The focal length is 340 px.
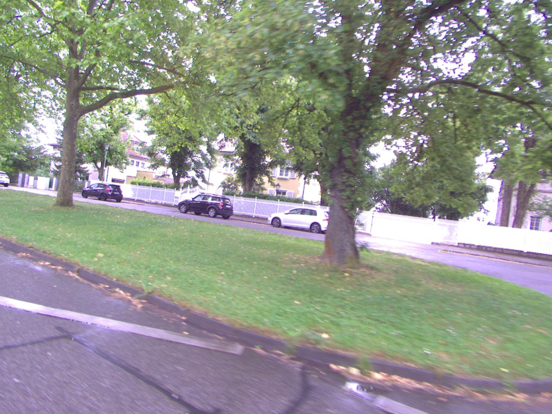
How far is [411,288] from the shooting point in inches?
262

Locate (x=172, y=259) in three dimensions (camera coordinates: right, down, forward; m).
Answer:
(-2.23, 1.10, 7.30)

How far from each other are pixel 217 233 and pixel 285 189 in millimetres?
25466

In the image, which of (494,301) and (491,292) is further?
(491,292)

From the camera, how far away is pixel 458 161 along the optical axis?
9.97 m

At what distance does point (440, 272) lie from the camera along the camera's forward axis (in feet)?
30.0

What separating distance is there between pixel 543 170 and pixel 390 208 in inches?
1111

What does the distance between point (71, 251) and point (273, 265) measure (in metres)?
4.45

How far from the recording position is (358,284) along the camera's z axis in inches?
262

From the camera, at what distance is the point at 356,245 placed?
25.6 feet

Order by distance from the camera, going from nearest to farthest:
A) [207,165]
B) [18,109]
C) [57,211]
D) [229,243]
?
[229,243] < [57,211] < [18,109] < [207,165]

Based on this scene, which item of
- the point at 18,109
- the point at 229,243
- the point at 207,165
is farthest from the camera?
the point at 207,165

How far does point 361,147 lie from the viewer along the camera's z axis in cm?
776

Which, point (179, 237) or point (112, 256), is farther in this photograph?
point (179, 237)

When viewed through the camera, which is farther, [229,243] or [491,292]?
[229,243]

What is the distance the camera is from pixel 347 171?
7.66 meters

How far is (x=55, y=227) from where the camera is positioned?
10.4m

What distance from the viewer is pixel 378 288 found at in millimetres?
6572

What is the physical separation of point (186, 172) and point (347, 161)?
3054 cm

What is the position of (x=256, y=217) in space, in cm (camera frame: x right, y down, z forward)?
(-162, 87, 2771)

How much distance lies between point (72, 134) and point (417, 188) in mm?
14180

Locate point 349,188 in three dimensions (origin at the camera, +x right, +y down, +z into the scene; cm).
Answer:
(165, -39, 767)

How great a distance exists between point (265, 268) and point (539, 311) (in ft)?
16.8
